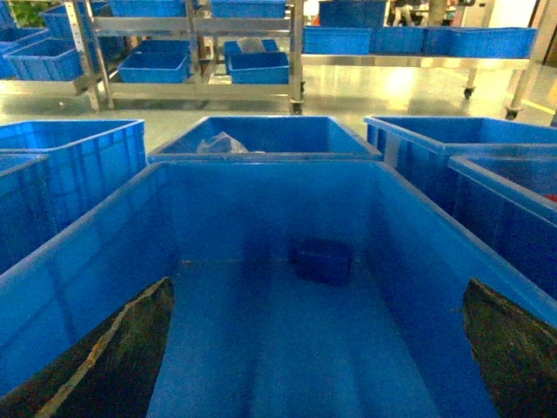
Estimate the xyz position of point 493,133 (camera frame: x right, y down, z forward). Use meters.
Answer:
(0.534, -0.217, 0.899)

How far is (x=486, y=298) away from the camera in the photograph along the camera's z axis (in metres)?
0.090

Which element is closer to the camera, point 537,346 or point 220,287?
point 537,346

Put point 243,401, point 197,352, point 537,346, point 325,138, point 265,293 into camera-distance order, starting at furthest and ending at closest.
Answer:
point 325,138 > point 265,293 > point 197,352 > point 243,401 > point 537,346

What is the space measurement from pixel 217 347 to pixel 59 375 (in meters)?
0.337

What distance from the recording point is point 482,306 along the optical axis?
9.1 cm

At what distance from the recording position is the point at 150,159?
1.650 feet

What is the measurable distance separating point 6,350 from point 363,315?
33.3cm

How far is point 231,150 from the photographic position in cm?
69.1

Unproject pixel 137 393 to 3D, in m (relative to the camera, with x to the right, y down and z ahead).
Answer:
(-0.034, 0.041, 0.080)

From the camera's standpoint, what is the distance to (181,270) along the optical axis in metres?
0.508

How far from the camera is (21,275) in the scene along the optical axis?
0.701 feet

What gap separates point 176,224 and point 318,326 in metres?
0.252

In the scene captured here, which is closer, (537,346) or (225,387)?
(537,346)

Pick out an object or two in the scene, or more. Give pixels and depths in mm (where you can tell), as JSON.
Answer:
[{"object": "clear plastic bag", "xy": [221, 142]}, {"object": "large blue bin", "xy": [104, 253], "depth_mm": 313}]

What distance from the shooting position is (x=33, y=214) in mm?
485

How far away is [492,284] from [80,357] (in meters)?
0.240

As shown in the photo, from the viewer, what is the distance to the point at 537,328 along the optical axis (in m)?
0.076
